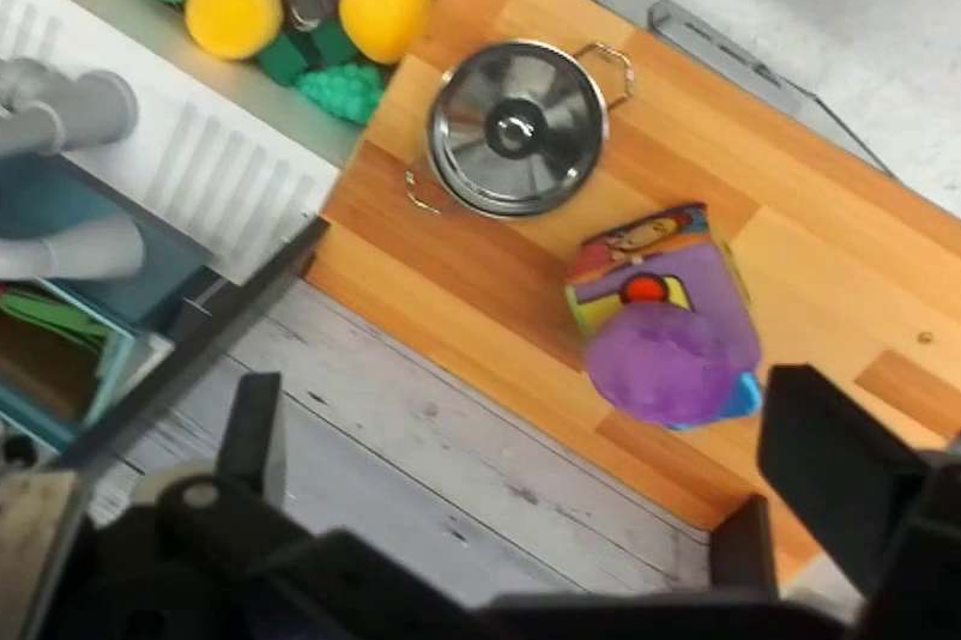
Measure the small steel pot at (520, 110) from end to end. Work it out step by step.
Actual size ≈ 10.4 cm
Edges: (472, 209), (557, 50)
Size in the image = √((557 − 472)² + (209 − 50)²) = 180 px
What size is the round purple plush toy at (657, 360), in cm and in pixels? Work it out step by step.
Actual size ≈ 6.9 cm
Edges: (598, 331), (728, 396)
Size in the image = √((728 − 598)² + (396 − 331)²) = 145 px
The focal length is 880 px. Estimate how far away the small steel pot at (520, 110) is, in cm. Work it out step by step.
Distance from the camera = focal length × actual size / size in the image = 880 × 10.4 / 180 = 50.8 cm
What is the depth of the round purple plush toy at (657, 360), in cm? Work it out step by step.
Distance from the camera = focal length × actual size / size in the image = 880 × 6.9 / 145 = 41.9 cm
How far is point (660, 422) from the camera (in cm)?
42.3
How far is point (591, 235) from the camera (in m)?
0.540
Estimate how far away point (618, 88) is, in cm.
50.2
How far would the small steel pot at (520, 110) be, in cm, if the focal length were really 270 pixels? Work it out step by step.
Distance from the camera = focal length × actual size / size in the image = 270 × 10.4 / 180 = 15.6 cm
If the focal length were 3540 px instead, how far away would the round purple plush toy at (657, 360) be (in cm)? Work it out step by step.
Distance from the camera = focal length × actual size / size in the image = 3540 × 6.9 / 145 = 168.5 cm
